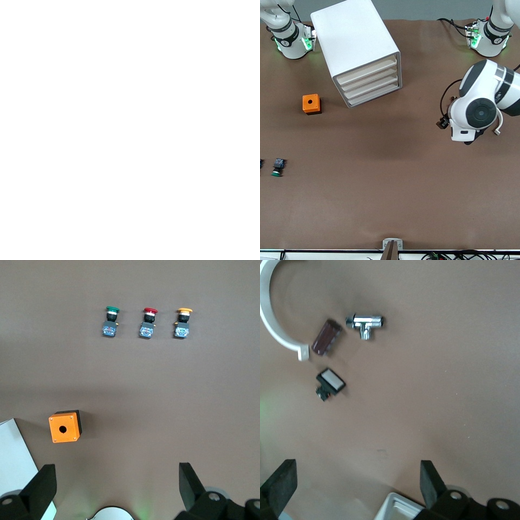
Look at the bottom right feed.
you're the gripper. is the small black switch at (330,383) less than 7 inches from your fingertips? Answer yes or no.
No.
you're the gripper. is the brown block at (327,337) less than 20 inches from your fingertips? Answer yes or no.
Yes.
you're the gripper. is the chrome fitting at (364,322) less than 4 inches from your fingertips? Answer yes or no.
No.
